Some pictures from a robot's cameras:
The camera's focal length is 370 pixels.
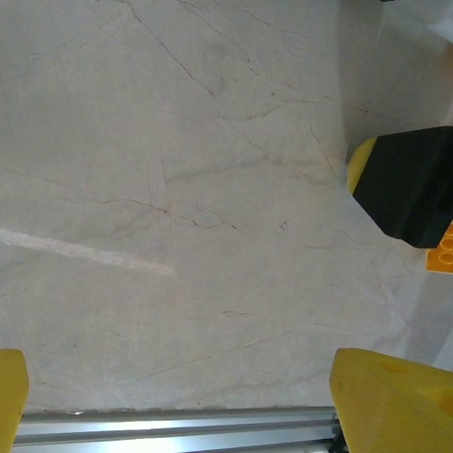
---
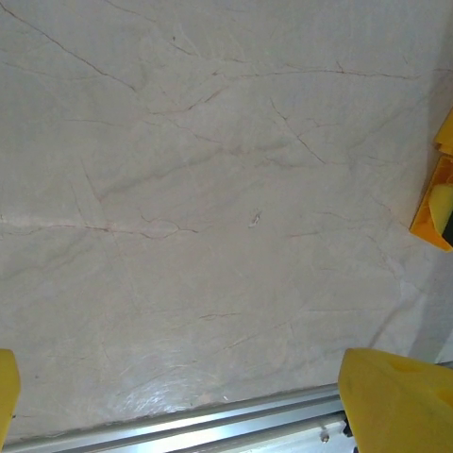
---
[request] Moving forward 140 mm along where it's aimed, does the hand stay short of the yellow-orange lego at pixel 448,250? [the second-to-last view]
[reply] Yes.
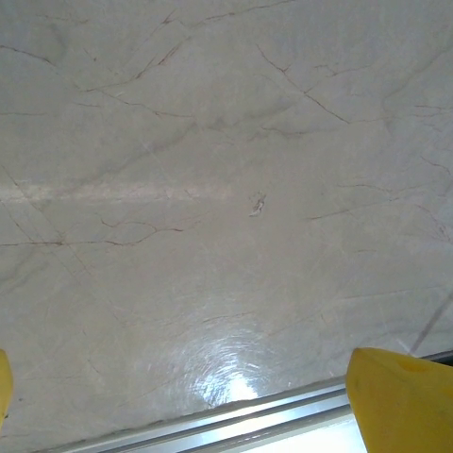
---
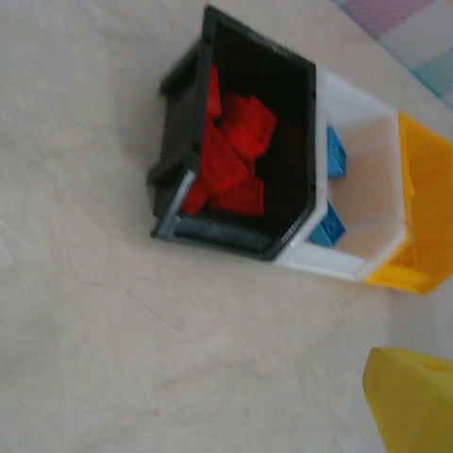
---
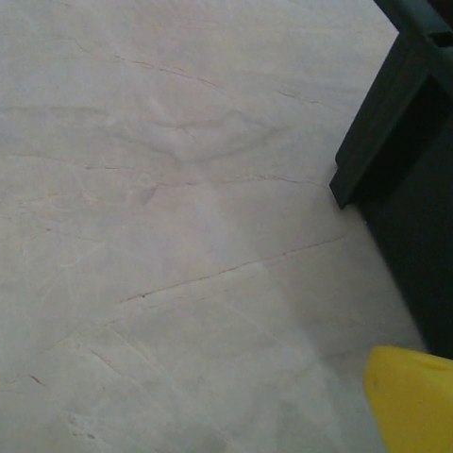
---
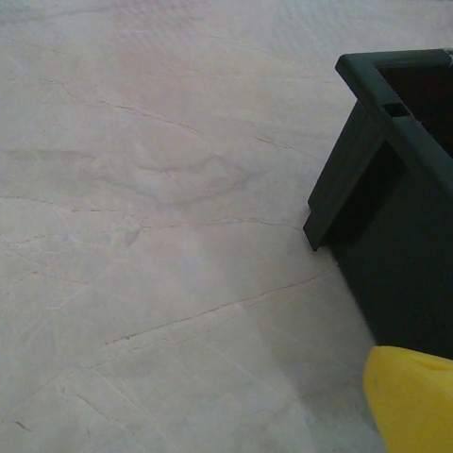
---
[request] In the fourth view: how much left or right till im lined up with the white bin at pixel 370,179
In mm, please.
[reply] 205 mm to the right.
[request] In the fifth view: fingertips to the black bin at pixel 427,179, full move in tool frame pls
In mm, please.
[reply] 82 mm to the right, then 34 mm up, then 47 mm forward.
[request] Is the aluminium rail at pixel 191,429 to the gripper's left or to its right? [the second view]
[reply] Right.
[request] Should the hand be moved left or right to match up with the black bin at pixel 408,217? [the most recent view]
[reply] Right.
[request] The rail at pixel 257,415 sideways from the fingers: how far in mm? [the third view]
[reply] 64 mm to the right.
